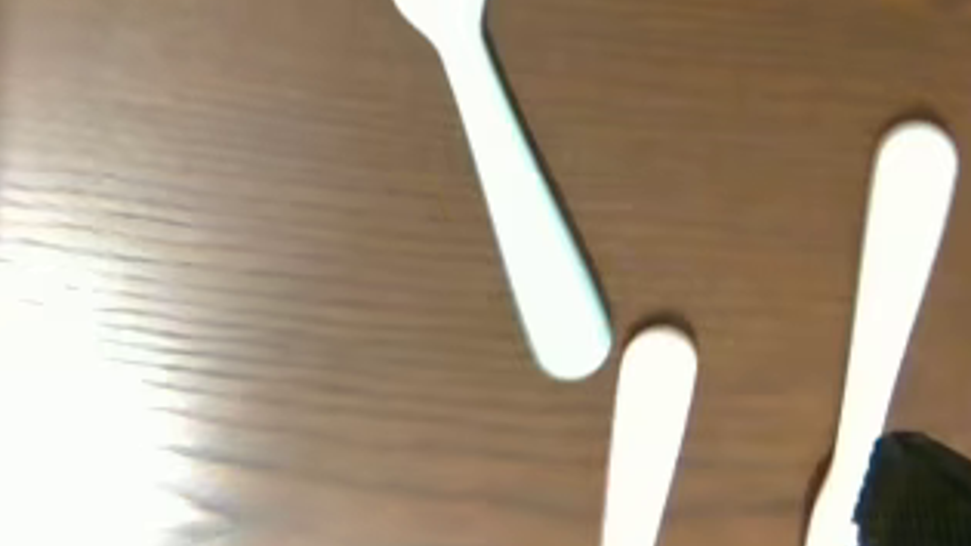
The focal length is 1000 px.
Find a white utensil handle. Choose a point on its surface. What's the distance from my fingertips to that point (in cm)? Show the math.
Where the fingertips would meet: pixel (377, 499), depth ≈ 9.5 cm
White utensil handle: pixel (562, 316), depth ≈ 28.9 cm
Ahead = object depth - fingertip depth = 28.9 - 9.5 = 19.4 cm
Right of the fingertips ≈ 5.3 cm
Down from the fingertips ≈ 1.8 cm
Straight-line distance = √(ahead² + right² + down²) = √(19.4² + 5.3² + 1.8²) = 20.2 cm
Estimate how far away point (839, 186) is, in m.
0.289
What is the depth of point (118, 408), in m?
0.285
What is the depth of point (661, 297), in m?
0.291
